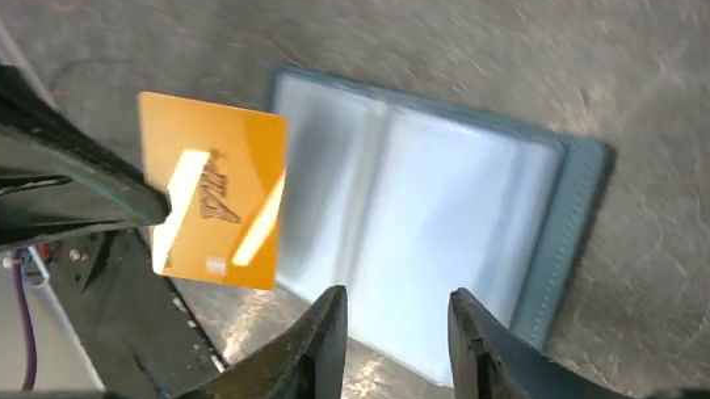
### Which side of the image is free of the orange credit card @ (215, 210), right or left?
Right

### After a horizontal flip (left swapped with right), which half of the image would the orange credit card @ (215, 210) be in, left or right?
Right

